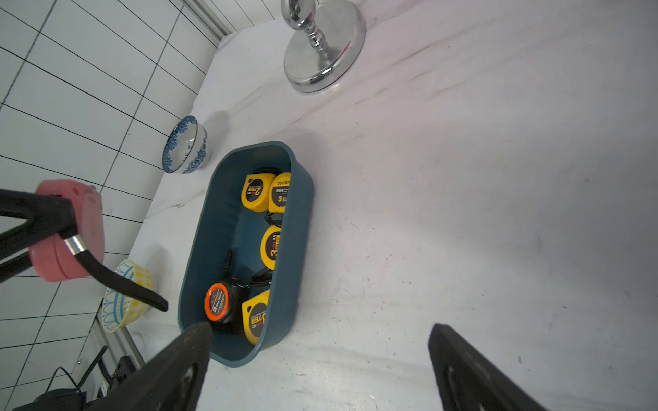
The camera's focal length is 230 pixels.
camera depth of the spot at (183, 163) = 436mm
camera depth of the spot at (257, 276) = 322mm
camera depth of the spot at (516, 282) = 189mm
camera depth of the spot at (335, 183) = 310mm
